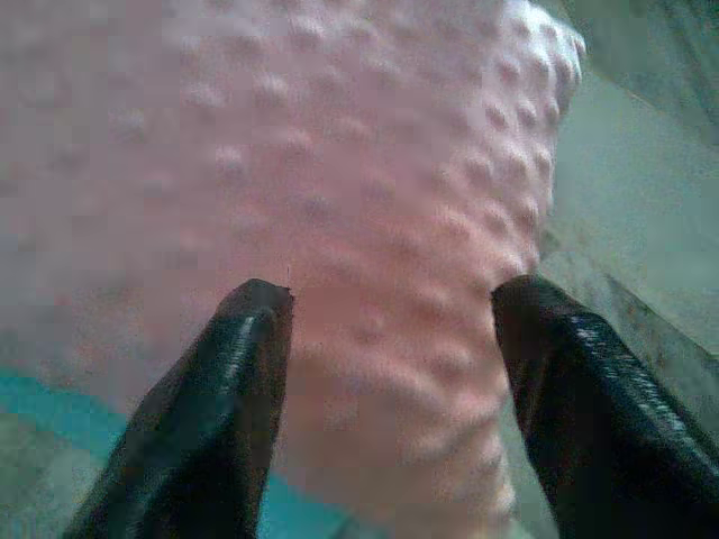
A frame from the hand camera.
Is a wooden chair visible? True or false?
False.
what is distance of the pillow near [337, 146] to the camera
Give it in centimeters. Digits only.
14.2
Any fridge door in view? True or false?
False.
